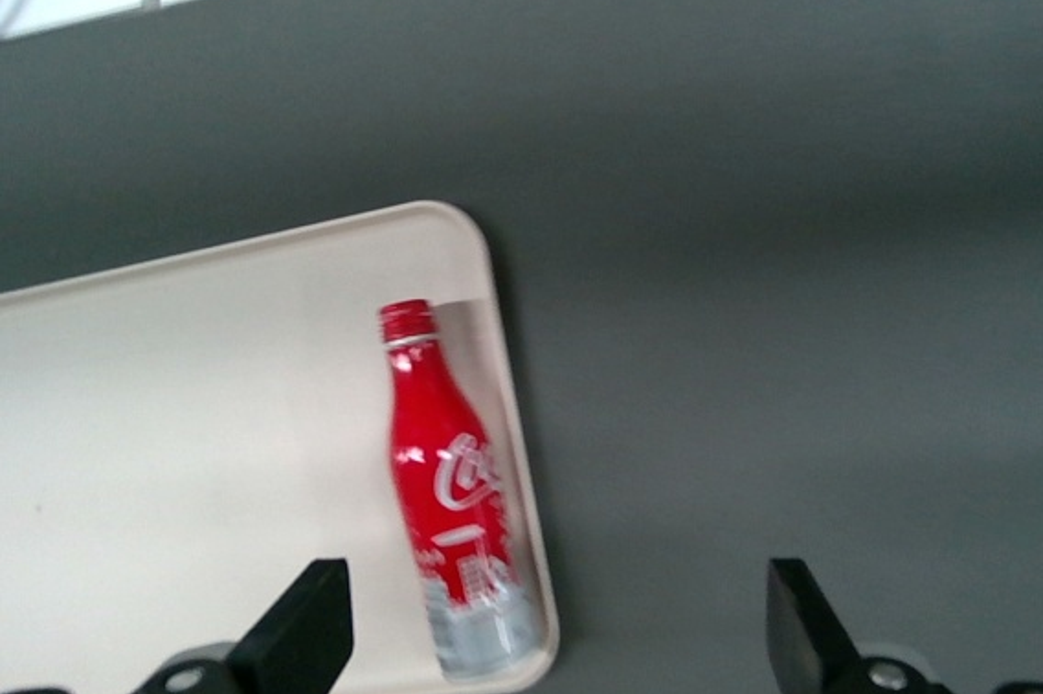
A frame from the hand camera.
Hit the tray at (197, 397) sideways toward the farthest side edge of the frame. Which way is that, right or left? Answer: Right.
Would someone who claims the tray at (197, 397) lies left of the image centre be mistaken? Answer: No.
